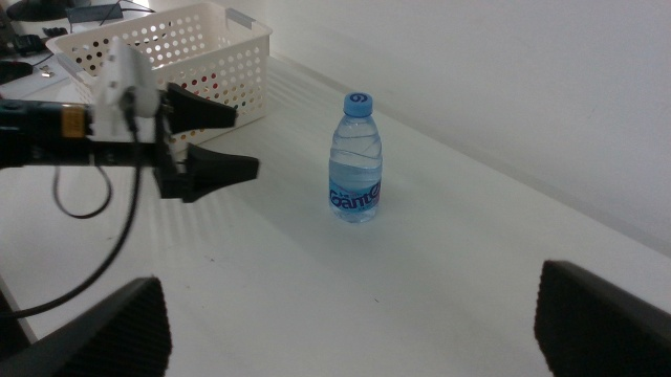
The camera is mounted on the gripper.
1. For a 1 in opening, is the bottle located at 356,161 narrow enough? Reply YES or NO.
NO
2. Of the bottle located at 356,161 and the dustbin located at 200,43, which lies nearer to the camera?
the bottle
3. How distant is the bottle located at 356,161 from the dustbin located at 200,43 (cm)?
46.0 cm
